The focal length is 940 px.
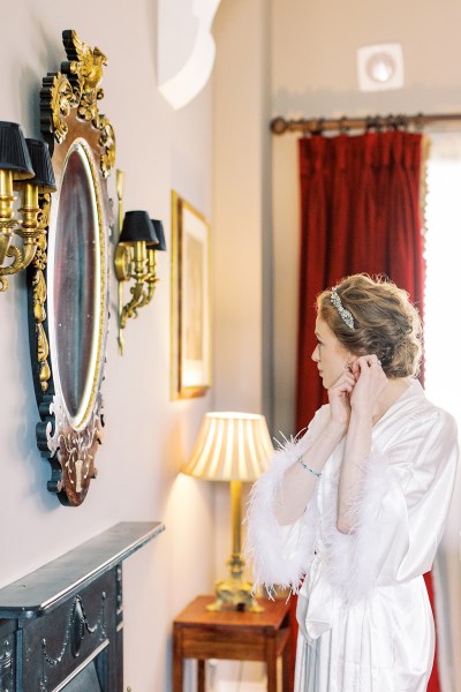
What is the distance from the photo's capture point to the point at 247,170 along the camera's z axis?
4.08 m

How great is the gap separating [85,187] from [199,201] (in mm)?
1617

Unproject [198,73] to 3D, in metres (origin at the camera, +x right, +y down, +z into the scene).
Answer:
(-0.11, -0.91, 3.13)

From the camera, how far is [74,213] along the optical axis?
7.10 feet

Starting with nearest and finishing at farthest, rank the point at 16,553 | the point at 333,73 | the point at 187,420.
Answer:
the point at 16,553 → the point at 187,420 → the point at 333,73

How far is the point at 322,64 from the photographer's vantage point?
426 cm

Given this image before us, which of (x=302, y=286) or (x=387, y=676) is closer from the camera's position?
(x=387, y=676)

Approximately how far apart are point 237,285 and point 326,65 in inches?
43.4

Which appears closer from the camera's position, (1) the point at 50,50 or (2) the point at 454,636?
(1) the point at 50,50

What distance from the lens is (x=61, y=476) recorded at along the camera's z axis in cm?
202

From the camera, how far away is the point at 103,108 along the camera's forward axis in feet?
8.20

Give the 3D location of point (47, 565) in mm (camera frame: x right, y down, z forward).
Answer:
(-393, 472, 2016)

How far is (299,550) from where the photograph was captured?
2314mm

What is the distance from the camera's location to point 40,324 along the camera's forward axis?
1.91 metres

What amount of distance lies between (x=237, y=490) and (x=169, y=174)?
121 cm

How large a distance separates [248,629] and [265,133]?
2159 mm

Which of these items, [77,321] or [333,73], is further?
[333,73]

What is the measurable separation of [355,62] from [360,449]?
263cm

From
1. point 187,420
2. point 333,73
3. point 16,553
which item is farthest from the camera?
point 333,73

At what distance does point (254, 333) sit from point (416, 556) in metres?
2.00

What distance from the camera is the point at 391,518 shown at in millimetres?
2086

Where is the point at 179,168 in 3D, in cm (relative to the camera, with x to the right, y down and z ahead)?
(-19, -65, 345)

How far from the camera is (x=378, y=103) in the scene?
420cm
